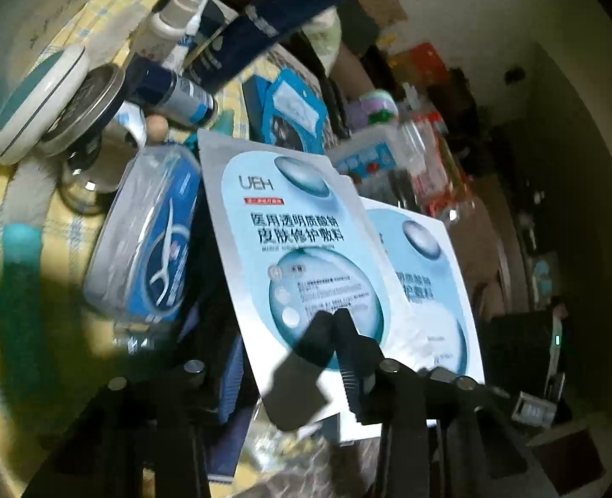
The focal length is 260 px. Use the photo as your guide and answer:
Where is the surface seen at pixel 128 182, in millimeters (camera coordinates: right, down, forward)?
(-85, -33, 102)

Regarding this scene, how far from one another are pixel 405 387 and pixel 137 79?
20.7 cm

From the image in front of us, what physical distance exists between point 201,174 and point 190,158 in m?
0.012

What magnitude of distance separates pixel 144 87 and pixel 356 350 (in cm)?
18.8

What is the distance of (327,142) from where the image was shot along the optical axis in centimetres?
44.8

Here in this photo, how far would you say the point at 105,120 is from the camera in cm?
7.9

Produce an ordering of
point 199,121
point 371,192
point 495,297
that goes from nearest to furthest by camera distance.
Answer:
point 199,121, point 371,192, point 495,297

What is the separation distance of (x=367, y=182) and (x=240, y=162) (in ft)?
0.606

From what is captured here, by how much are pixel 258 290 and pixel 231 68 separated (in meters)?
0.206

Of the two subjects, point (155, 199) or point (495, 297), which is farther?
point (495, 297)

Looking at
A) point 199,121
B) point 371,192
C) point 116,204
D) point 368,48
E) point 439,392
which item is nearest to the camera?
point 439,392

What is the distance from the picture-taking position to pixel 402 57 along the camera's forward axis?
59.23 inches

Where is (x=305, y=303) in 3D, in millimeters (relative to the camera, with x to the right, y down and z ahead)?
(0, 26, 125)

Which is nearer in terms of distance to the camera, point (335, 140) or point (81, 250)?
point (81, 250)

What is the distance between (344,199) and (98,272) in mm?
159

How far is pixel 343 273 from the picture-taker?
14.7cm

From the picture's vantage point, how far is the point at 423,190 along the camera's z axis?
0.517 metres

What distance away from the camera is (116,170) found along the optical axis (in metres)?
0.108

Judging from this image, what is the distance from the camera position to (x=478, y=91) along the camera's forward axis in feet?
6.457

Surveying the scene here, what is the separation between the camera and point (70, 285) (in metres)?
0.100

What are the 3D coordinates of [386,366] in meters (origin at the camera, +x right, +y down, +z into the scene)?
(0.028, 0.040, 0.080)

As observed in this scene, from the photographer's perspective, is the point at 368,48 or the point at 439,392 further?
the point at 368,48

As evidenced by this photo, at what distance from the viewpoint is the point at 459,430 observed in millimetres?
52
